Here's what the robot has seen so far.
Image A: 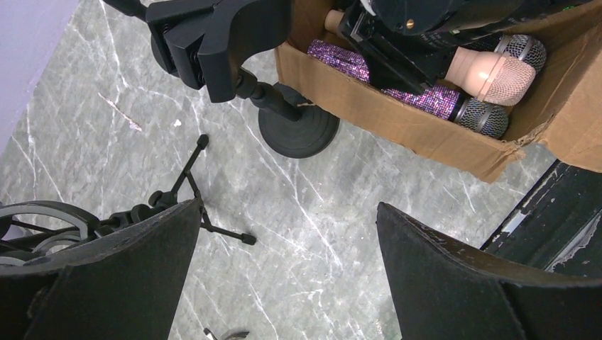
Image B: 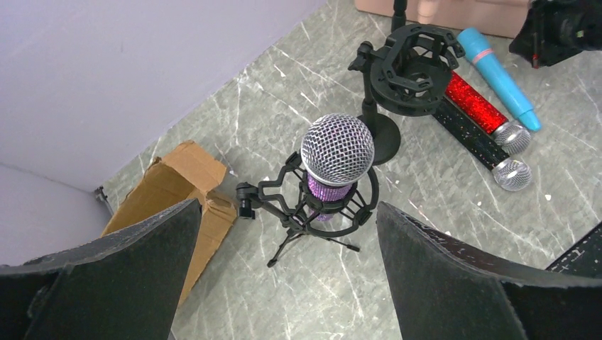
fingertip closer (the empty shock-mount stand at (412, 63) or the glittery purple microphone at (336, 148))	the glittery purple microphone
